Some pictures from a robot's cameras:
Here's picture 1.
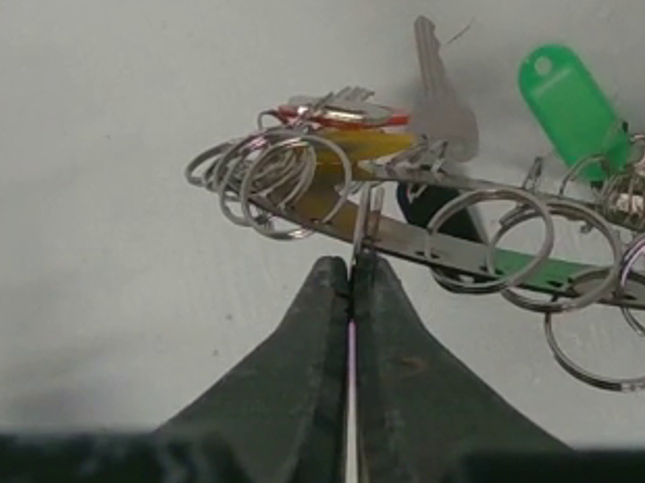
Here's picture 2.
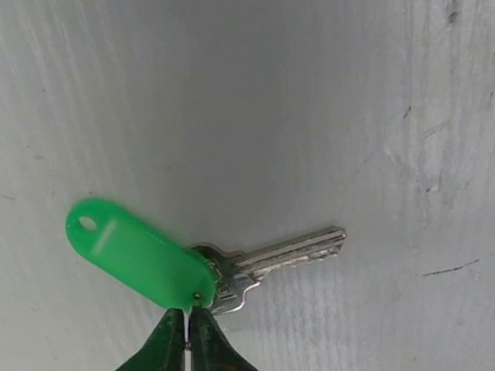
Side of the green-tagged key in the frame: left.
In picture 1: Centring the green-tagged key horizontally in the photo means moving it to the left.
